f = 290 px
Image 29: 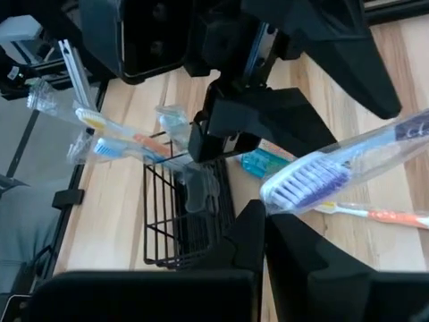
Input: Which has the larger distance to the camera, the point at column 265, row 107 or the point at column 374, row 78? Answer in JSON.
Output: {"answer": "point at column 265, row 107"}
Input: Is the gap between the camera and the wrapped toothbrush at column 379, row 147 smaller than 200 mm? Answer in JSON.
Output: {"answer": true}
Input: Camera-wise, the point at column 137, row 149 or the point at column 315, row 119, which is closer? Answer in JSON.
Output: {"answer": "point at column 315, row 119"}
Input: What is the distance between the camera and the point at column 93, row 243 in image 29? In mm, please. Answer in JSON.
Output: {"answer_mm": 447}
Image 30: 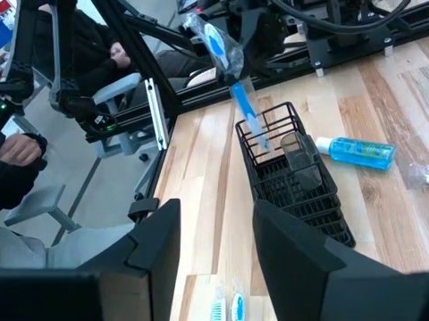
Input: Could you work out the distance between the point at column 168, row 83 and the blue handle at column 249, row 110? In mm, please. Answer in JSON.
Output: {"answer_mm": 346}
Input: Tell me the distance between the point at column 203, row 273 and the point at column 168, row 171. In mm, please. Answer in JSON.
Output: {"answer_mm": 224}
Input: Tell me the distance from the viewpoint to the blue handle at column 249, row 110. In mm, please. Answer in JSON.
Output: {"answer_mm": 324}
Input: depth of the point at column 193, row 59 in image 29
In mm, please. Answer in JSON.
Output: {"answer_mm": 163}
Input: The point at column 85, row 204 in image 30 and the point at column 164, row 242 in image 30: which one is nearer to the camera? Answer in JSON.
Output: {"answer": "point at column 164, row 242 in image 30"}
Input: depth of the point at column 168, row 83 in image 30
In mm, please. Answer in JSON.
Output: {"answer_mm": 620}
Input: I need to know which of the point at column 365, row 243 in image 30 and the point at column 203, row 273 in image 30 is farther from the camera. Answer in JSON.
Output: {"answer": "point at column 203, row 273 in image 30"}
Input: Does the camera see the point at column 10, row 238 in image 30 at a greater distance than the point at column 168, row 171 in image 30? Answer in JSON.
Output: {"answer": true}
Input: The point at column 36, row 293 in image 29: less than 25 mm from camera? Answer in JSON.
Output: {"answer": false}
